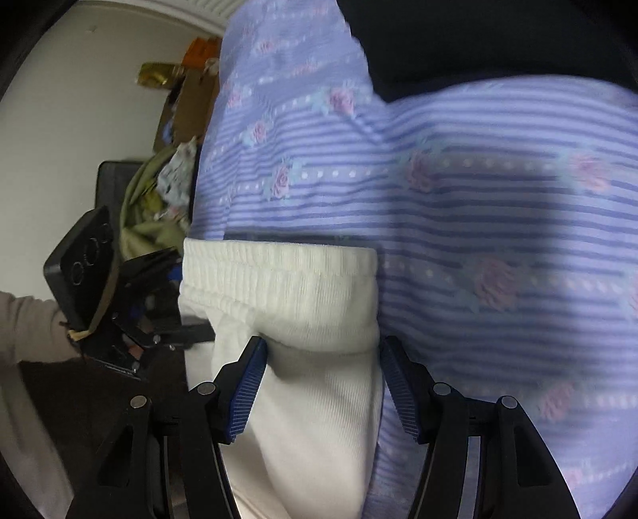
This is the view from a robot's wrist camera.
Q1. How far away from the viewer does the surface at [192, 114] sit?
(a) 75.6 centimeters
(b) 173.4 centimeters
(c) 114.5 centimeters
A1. (c)

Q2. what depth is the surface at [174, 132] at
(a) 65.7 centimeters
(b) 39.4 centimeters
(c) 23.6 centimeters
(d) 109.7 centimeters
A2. (d)

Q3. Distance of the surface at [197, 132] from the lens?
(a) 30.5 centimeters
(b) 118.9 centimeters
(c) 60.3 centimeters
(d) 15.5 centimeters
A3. (b)

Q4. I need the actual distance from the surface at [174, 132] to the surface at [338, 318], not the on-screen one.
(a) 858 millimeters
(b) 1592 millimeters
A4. (b)

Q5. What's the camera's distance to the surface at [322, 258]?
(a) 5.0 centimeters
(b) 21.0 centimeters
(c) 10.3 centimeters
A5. (c)

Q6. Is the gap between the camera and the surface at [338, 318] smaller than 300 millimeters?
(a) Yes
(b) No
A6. (a)

